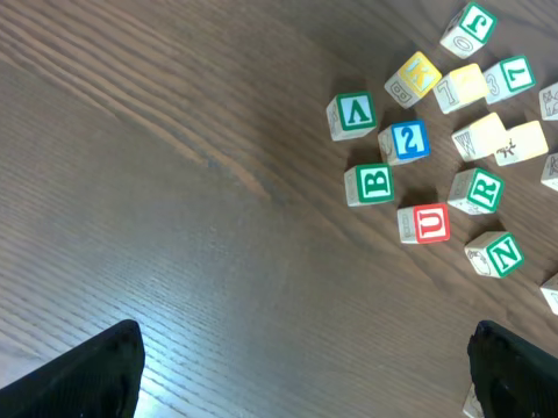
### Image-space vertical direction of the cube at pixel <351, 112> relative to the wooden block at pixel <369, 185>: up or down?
Up

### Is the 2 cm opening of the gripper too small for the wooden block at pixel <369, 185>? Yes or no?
Yes

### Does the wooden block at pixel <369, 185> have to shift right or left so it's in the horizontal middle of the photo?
Left

